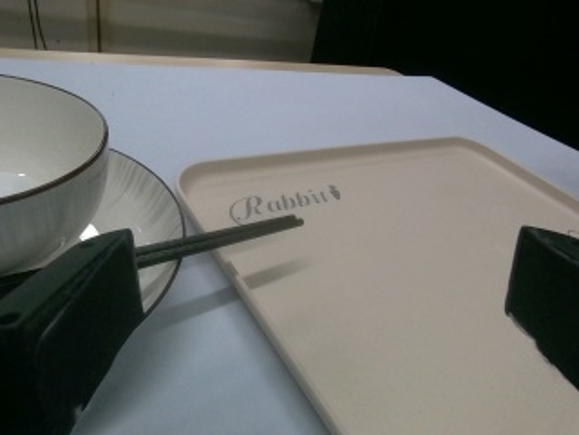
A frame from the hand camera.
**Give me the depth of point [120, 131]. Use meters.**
Approx. 0.318m

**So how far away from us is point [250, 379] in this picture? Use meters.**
Approx. 0.175m

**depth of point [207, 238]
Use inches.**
Approx. 7.4in

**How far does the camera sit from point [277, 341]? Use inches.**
Approx. 7.2in

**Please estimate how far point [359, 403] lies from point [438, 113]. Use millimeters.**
Approx. 492mm

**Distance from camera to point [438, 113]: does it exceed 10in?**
Yep

